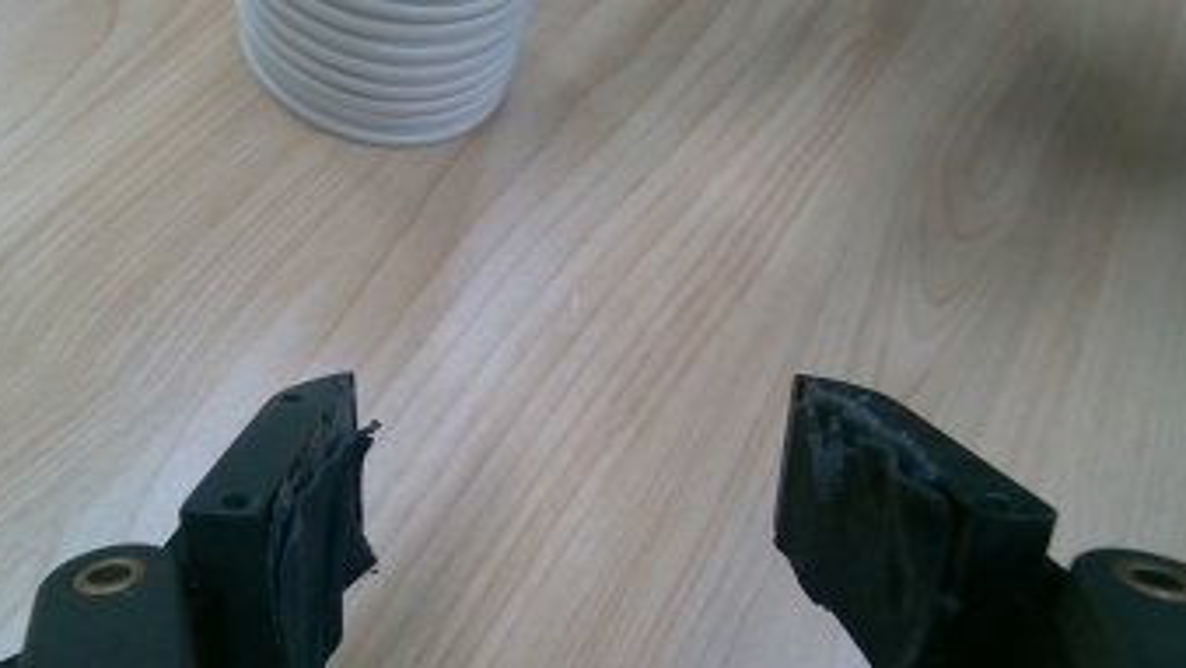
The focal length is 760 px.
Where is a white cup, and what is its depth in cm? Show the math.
Location: (386, 68)
Edge pixels: (257, 73), (512, 73)
Apparent size = 512 - 257 = 255 px
Physical size ≈ 6.3 cm
Distance from the camera = focal length · physical size / apparent size = 760 · 6.3 / 255 = 18.8 cm
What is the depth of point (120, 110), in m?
0.18
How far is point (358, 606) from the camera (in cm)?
14.6
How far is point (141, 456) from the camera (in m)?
0.15
